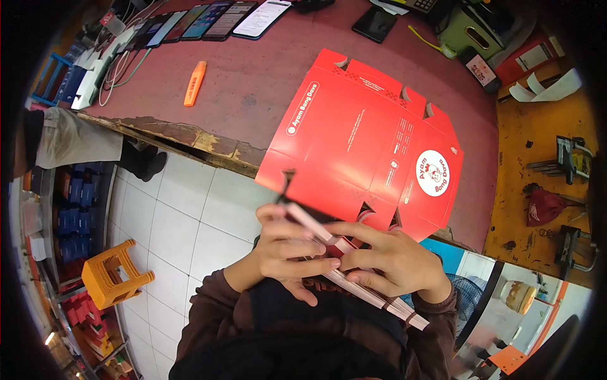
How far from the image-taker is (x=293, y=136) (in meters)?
0.286

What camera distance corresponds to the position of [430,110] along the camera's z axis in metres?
0.301

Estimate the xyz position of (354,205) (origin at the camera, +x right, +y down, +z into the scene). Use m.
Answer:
(0.072, 0.008, 0.292)

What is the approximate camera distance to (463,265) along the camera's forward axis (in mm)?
1145

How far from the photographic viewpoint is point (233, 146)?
0.303 m

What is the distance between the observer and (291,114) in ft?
0.933

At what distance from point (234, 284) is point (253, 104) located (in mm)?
308

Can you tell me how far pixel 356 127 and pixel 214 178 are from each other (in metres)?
1.002

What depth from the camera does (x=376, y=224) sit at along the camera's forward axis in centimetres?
29.4

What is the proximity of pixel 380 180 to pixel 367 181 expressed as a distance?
0.024 metres

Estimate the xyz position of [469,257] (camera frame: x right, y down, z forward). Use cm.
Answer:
(135.6, 48.1, 115.4)

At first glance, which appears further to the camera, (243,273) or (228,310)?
(243,273)

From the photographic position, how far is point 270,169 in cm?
28.3

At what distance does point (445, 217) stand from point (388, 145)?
6.97 inches

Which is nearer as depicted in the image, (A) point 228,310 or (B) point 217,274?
(A) point 228,310

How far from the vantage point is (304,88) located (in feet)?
0.938

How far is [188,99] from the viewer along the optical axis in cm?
28.4

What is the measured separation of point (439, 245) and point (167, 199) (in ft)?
5.847

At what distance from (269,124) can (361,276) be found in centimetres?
26.7

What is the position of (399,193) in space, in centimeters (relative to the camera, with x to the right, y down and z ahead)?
(15.0, -1.1, 29.4)

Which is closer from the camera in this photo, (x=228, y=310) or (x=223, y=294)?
(x=228, y=310)
